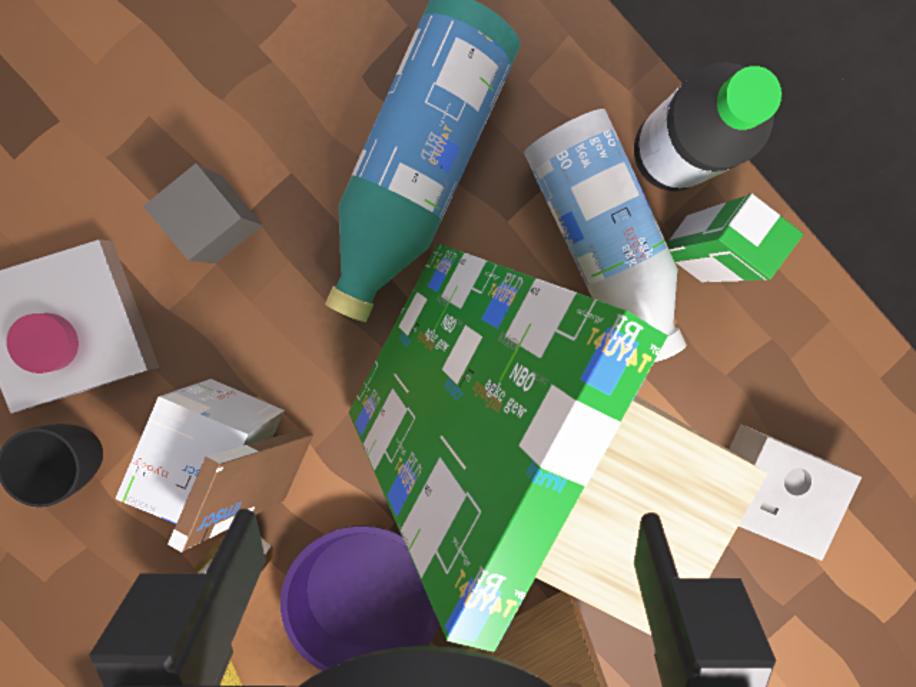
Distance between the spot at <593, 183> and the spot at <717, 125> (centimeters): 8.2
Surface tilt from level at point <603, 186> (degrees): 1
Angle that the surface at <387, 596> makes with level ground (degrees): 0
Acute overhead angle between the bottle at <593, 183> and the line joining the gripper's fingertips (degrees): 63
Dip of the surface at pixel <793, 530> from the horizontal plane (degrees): 0
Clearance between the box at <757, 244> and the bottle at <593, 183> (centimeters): 0.5
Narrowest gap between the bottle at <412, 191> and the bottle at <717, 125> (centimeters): 10.1
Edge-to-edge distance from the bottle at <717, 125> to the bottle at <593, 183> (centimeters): 1.6
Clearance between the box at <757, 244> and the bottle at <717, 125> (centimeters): 1.9
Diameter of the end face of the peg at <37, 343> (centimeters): 4.1
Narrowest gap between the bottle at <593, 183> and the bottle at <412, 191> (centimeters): 3.2
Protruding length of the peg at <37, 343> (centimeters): 1.1
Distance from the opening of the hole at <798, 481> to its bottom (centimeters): 0.9
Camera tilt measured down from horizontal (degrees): 85
